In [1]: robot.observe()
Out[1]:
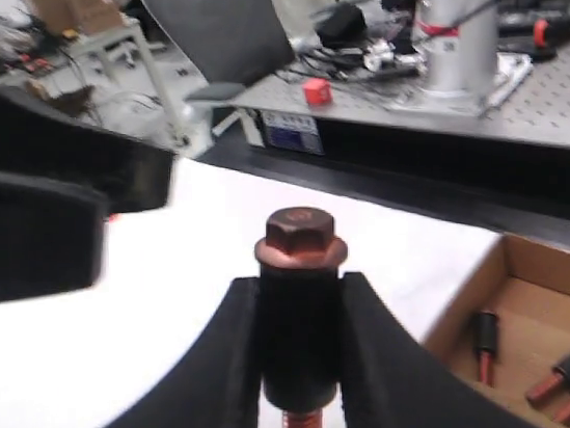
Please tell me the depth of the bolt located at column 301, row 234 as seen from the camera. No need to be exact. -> Around 10 centimetres.
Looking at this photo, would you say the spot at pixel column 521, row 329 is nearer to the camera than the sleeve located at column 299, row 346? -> Nope.
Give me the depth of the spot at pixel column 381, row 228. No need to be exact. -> Around 68 centimetres.
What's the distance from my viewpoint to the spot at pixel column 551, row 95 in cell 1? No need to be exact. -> Around 71 centimetres.
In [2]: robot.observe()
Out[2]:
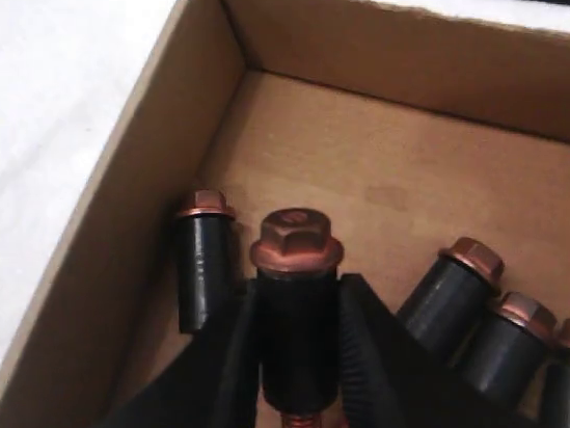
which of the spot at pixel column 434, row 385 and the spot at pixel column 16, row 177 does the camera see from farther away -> The spot at pixel column 16, row 177.
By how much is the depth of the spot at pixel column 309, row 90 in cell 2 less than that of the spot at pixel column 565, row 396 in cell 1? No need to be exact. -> 19 centimetres.
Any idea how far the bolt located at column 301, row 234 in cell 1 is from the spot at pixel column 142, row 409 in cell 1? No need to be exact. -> Around 4 centimetres.
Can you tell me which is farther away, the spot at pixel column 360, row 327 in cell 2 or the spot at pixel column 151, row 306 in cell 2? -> The spot at pixel column 151, row 306 in cell 2.
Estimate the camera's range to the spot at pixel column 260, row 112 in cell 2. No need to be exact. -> Around 22 centimetres.
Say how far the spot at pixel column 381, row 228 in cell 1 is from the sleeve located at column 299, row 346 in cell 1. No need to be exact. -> Around 59 centimetres.
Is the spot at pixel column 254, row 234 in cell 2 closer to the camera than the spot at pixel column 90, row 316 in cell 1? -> Yep.
